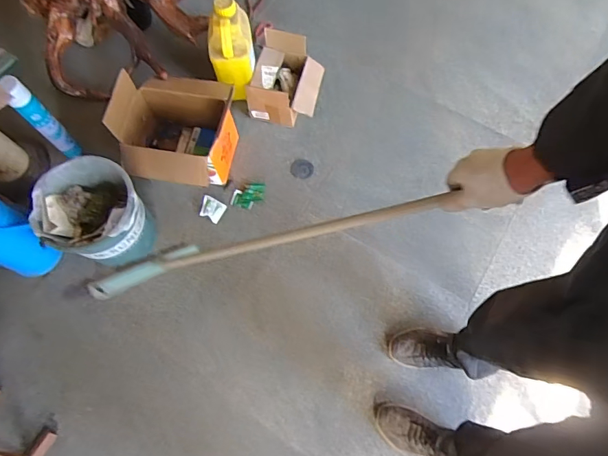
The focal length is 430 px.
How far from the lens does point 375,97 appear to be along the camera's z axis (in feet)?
5.098

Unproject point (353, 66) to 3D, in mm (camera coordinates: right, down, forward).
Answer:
(185, -602, 1611)

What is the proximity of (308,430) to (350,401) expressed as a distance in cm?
13.4

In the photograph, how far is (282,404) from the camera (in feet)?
3.802

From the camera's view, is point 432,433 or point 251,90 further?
point 251,90

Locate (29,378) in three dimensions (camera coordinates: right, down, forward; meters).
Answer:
(-0.752, 0.412, 1.179)

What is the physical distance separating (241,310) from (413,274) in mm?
523

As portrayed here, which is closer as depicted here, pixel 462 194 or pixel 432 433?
pixel 462 194

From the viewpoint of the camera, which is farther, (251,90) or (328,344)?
(251,90)

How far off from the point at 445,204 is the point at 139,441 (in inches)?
39.44

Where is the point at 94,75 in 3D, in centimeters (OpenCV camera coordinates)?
(-75.1, -54.8, 154.4)

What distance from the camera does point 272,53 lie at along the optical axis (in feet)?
4.934

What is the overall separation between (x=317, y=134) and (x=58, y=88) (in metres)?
0.920

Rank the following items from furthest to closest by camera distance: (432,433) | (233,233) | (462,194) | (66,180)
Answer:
(233,233) → (66,180) → (432,433) → (462,194)

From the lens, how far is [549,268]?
4.204ft

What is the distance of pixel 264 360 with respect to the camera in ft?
3.966

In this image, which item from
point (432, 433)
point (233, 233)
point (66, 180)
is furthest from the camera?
point (233, 233)

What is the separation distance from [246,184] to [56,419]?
0.845m

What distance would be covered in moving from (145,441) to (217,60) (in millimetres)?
1117

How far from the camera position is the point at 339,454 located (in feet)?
3.677

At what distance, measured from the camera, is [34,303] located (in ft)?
4.116

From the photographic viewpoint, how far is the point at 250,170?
1421 mm

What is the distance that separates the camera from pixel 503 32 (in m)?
1.651
